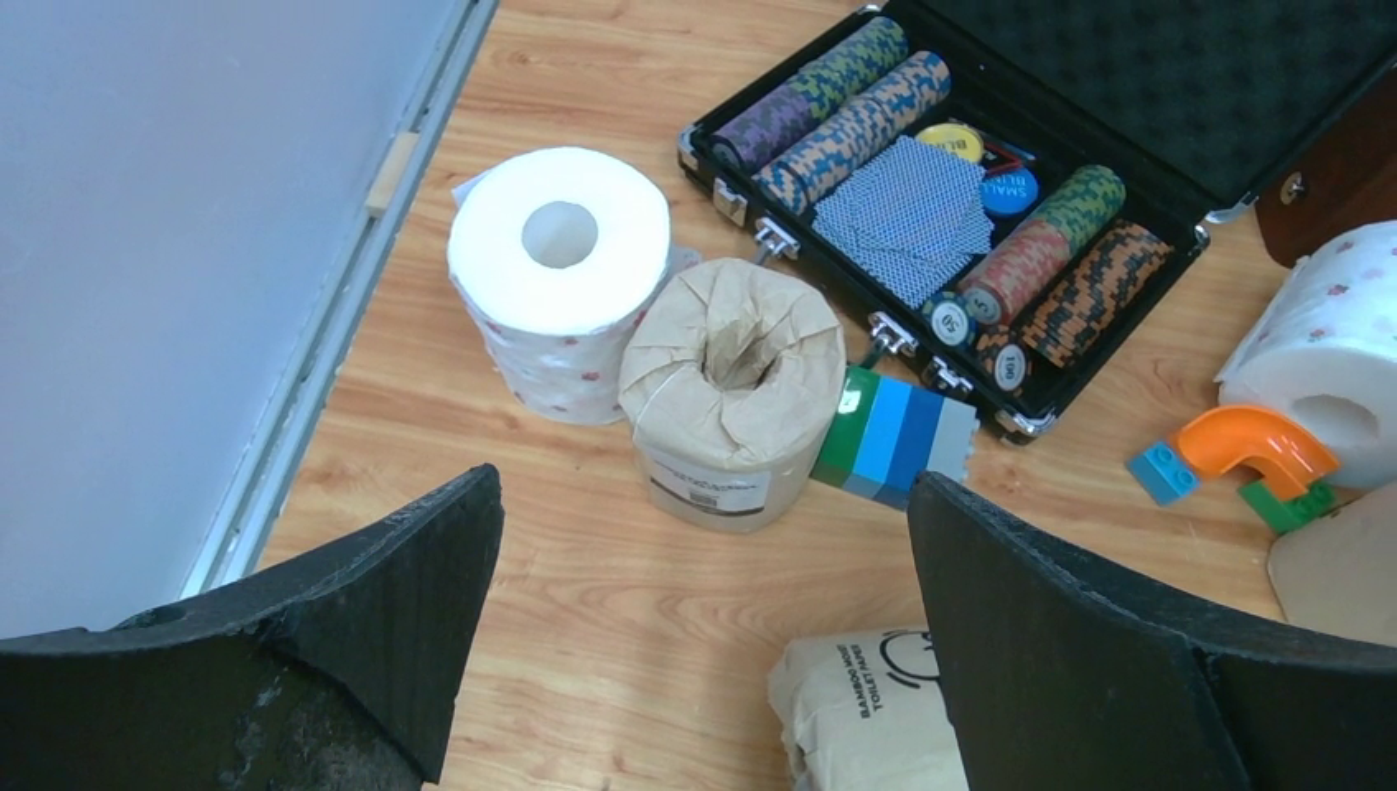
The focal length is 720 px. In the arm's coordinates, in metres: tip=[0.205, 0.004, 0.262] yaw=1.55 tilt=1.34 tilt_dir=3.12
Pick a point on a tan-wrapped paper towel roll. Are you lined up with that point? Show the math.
Tan-wrapped paper towel roll: at (735, 358)
Spot straight below the gripper: (696, 643)
Offset right in the image ~ 0.016 m
Offset up in the image ~ 0.116 m
Image right, in the arm's axes = (cos(yaw), sin(yaw)) = (cos(1.55), sin(1.55)) = (0.021, 1.000)
Image up, in the arm's axes = (-sin(yaw), cos(yaw)) = (-1.000, 0.021)
Move = offset right * image right + offset up * image up = 0.016 * (0.021, 1.000) + 0.116 * (-1.000, 0.021) = (-0.116, 0.018) m
Target = tip + move = (0.205, 0.004) + (-0.116, 0.018) = (0.089, 0.022) m
Length of the move = sqrt((-0.116)**2 + 0.018**2) = 0.117 m
Lined up (within 0.02 m)? 0.117 >= 0.02, so no
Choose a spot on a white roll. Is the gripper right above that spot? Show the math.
White roll: at (560, 229)
Spot straight below the gripper: (696, 643)
Offset right in the image ~ -0.073 m
Offset up in the image ~ 0.183 m
Image right, in the arm's axes = (cos(yaw), sin(yaw)) = (cos(1.55), sin(1.55)) = (0.021, 1.000)
Image up, in the arm's axes = (-sin(yaw), cos(yaw)) = (-1.000, 0.021)
Move = offset right * image right + offset up * image up = -0.073 * (0.021, 1.000) + 0.183 * (-1.000, 0.021) = (-0.185, -0.069) m
Target = tip + move = (0.205, 0.004) + (-0.185, -0.069) = (0.020, -0.065) m
Length of the move = sqrt((-0.185)**2 + (-0.069)**2) = 0.197 m
Lined up (within 0.02 m)? 0.197 >= 0.02, so no
